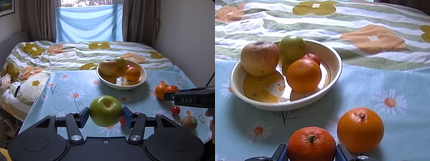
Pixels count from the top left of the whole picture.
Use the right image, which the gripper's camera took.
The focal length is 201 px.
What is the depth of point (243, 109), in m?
0.331
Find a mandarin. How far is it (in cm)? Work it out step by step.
Location: (311, 150)
Endpoints: (287, 150), (336, 150)
Apparent span = 336 - 287 = 49 px
True span ~ 3.3 cm
Depth = focal length * true span / apparent span = 201 * 3.3 / 49 = 13.5 cm
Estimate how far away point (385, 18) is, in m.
0.993
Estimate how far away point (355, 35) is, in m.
0.863
